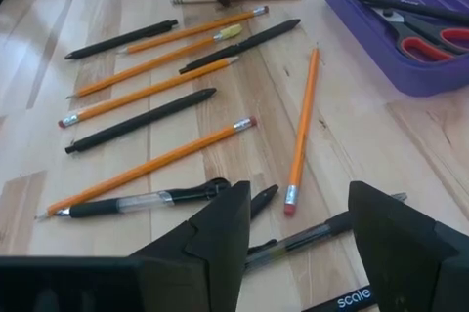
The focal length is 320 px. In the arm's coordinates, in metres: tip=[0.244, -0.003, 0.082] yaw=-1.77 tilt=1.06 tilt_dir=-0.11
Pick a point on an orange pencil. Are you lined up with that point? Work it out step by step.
Orange pencil: at (307, 101)
Where the gripper would land if lowered vertically: (314, 278)
Gap right in the image ≈ 0.006 m (measured in the arm's xy plane; from this camera angle, the point appears left of the landing spot)
Gap up in the image ≈ 0.143 m
Image right, in the arm's axes = (cos(yaw), sin(yaw)) = (cos(-1.77), sin(-1.77)) = (-0.198, -0.980)
Image up, in the arm's axes = (-sin(yaw), cos(yaw)) = (0.980, -0.198)
Move = gap right · image right + gap up · image up = 0.006 · (-0.198, -0.980) + 0.143 · (0.980, -0.198) = (0.139, -0.034) m
New position = tip + move = (0.244, -0.003) + (0.139, -0.034) = (0.383, -0.037) m
Distance to move = √(0.139² + (-0.034)²) = 0.143 m
Lined up (within 0.02 m)? 0.143 ≥ 0.02, so no
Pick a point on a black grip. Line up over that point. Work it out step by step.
Black grip: at (106, 206)
Where the gripper would land if lowered vertically: (314, 278)
Gap right in the image ≈ -0.147 m
Gap up in the image ≈ 0.054 m
Image right, in the arm's axes = (cos(yaw), sin(yaw)) = (cos(-1.77), sin(-1.77)) = (-0.198, -0.980)
Image up, in the arm's axes = (-sin(yaw), cos(yaw)) = (0.980, -0.198)
Move = gap right · image right + gap up · image up = -0.147 · (-0.198, -0.980) + 0.054 · (0.980, -0.198) = (0.082, 0.133) m
New position = tip + move = (0.244, -0.003) + (0.082, 0.133) = (0.326, 0.130) m
Distance to move = √(0.082² + 0.133²) = 0.156 m
Lined up before moving (within 0.02 m)? 0.156 ≥ 0.02, so no
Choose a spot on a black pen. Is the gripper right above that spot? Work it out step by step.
Black pen: at (281, 28)
Where the gripper would land if lowered vertically: (314, 278)
Gap right in the image ≈ -0.014 m
Gap up in the image ≈ 0.259 m
Image right, in the arm's axes = (cos(yaw), sin(yaw)) = (cos(-1.77), sin(-1.77)) = (-0.198, -0.980)
Image up, in the arm's axes = (-sin(yaw), cos(yaw)) = (0.980, -0.198)
Move = gap right · image right + gap up · image up = -0.014 · (-0.198, -0.980) + 0.259 · (0.980, -0.198) = (0.257, -0.038) m
New position = tip + move = (0.244, -0.003) + (0.257, -0.038) = (0.501, -0.041) m
Distance to move = √(0.257² + (-0.038)²) = 0.260 m
Lined up (within 0.02 m)? 0.260 ≥ 0.02, so no
